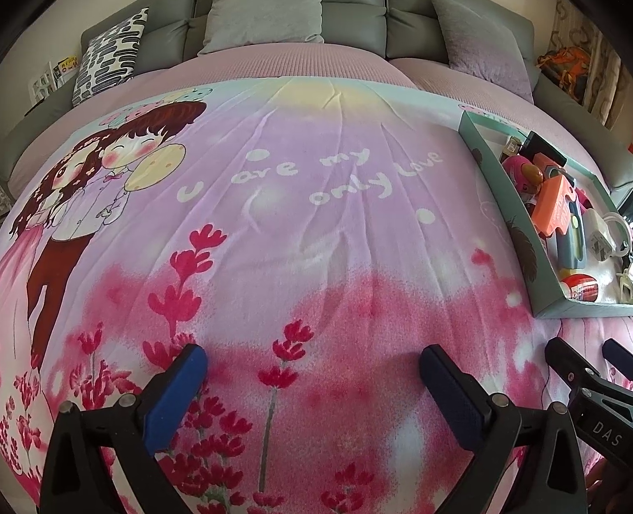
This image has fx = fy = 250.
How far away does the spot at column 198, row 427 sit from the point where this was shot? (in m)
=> About 0.079 meters.
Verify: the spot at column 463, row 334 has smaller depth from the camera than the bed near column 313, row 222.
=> Yes.
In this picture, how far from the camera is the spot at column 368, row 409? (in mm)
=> About 88 millimeters.
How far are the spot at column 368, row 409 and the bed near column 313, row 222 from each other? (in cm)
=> About 10.3 centimeters.
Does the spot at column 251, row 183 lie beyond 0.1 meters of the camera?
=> Yes.
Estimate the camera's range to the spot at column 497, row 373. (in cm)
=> About 9.4 centimeters.
